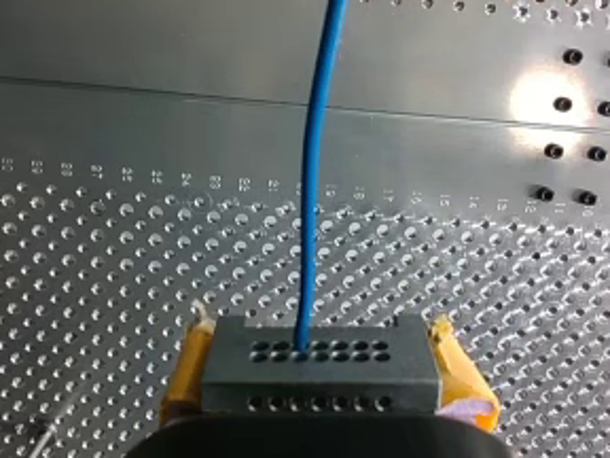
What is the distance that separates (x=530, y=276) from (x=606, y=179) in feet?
0.274

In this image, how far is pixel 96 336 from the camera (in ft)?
1.548

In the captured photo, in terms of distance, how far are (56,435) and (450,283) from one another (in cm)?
32.2

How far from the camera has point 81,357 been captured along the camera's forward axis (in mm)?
473

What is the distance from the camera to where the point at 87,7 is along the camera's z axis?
1.344ft

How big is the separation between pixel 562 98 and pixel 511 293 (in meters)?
0.140

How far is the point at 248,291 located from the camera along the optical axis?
1.510 ft

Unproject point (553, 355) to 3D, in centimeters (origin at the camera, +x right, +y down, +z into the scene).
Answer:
(18.6, 9.4, 47.4)

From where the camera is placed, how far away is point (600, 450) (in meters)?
0.496

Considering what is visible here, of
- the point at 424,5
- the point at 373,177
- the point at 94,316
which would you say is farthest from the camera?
the point at 94,316

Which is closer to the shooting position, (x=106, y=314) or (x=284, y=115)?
(x=284, y=115)

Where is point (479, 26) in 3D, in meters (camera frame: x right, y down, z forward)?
(0.111, -0.129, 0.413)

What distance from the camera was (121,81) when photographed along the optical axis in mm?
421

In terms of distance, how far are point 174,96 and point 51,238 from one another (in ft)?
0.437

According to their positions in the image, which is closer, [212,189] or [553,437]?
[212,189]

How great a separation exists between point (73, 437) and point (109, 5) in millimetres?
318

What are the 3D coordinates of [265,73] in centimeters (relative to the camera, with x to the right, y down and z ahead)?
(-2.5, -10.1, 42.0)

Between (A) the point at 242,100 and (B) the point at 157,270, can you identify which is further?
(B) the point at 157,270

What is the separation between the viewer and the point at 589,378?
480mm

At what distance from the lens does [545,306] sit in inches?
18.25

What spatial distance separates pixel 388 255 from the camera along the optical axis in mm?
453

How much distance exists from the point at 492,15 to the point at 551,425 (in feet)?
1.005

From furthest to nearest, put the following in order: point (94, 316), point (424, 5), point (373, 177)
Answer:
point (94, 316), point (373, 177), point (424, 5)
